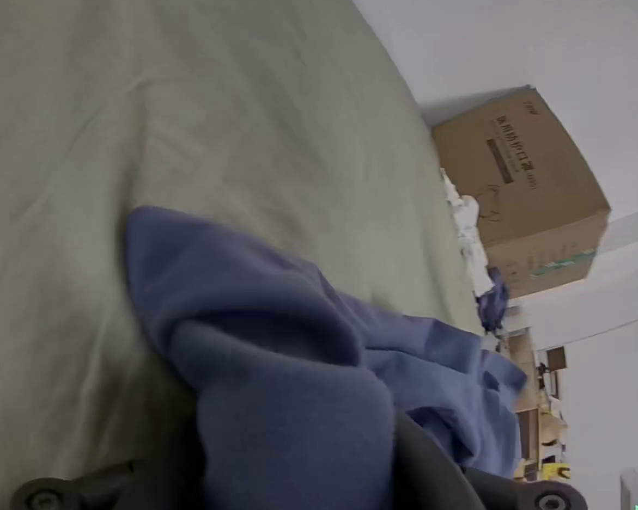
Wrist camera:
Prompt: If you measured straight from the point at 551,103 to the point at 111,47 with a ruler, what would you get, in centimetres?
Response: 151.4 centimetres

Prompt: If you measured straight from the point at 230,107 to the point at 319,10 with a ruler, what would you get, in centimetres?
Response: 32.9 centimetres

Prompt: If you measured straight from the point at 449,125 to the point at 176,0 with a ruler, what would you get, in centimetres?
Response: 124.4 centimetres

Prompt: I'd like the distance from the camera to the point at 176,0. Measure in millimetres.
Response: 108 millimetres

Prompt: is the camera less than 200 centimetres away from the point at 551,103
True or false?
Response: True

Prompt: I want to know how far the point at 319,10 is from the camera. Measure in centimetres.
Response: 32.8 centimetres

